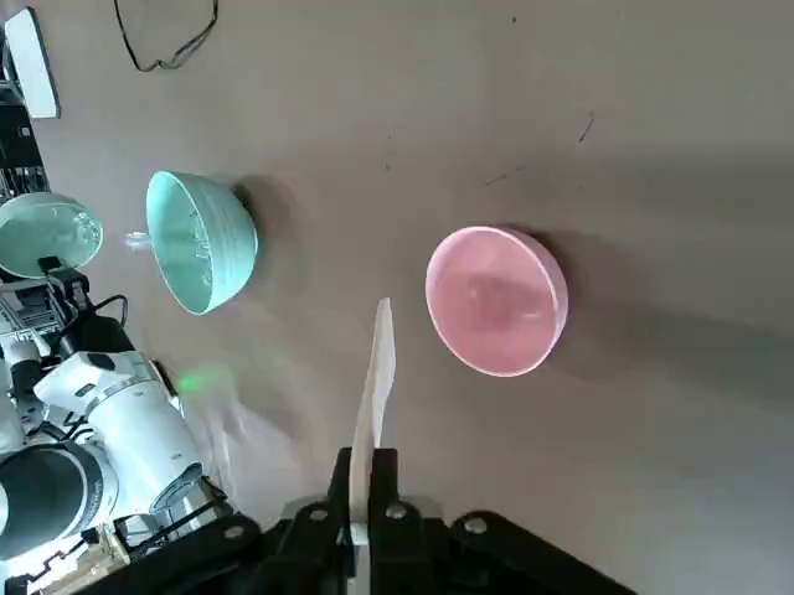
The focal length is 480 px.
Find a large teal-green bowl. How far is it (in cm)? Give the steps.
Location: (238, 241)
Edge pixels: (182, 173), (225, 301)
Apparent size = √((225 − 182)² + (301 − 173)²) = 135 px
Real size ≈ 17.1 cm
Distance = focal length × real size ÷ apparent size = 480 × 17.1 ÷ 135 = 60.8 cm
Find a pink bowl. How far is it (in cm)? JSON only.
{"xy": [494, 285], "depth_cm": 41.4}
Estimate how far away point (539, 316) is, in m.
0.395
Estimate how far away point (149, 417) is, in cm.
48.9
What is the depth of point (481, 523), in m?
0.101
